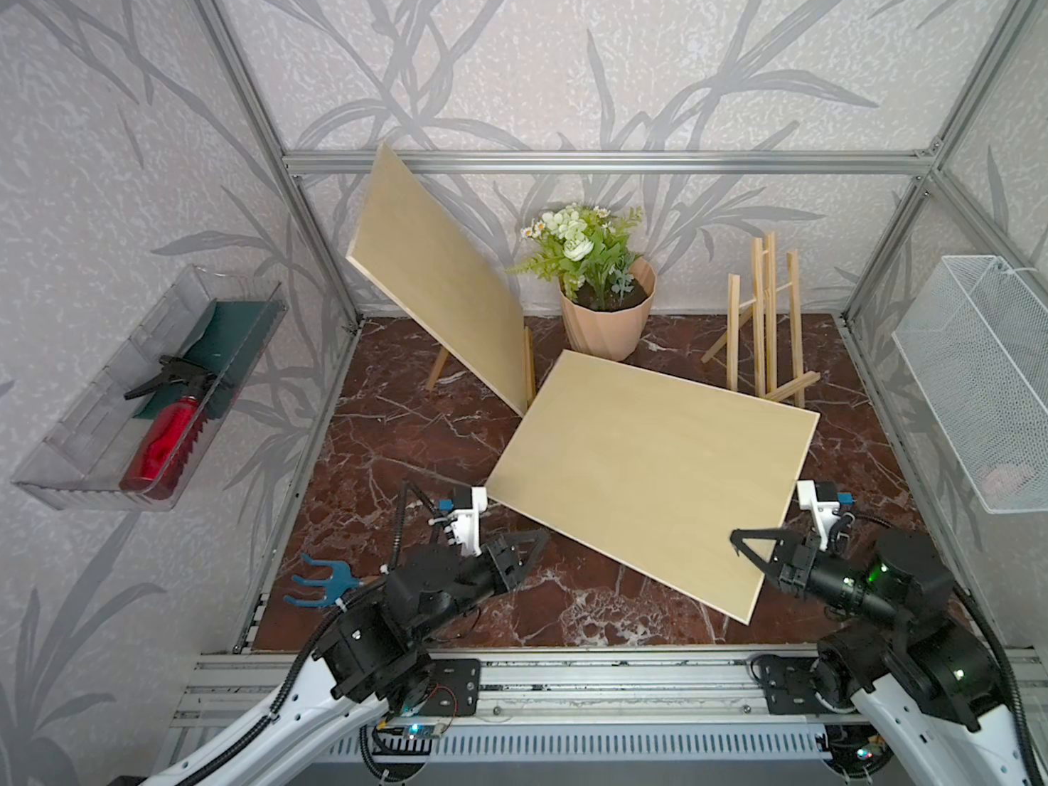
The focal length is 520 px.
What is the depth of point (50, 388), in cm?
56.3
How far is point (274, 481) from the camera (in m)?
0.977
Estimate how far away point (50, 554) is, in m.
0.567
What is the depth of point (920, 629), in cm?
54.2
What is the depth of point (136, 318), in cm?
67.4
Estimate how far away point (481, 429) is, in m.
1.031
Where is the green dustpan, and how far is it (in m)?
(222, 352), 0.726 m
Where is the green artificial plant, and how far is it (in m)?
(591, 250), 0.932 m
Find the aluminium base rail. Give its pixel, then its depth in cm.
(539, 719), 73.3 cm
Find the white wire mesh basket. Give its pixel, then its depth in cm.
(1047, 429), 61.6 cm
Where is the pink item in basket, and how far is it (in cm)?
(999, 481), 72.7 cm
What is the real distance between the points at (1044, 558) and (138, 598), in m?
1.258
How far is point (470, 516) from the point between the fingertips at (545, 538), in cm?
11.7
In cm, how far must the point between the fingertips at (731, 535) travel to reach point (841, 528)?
13.1
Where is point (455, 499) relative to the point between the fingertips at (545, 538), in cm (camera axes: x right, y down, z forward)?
-11.7, -6.8, -4.7
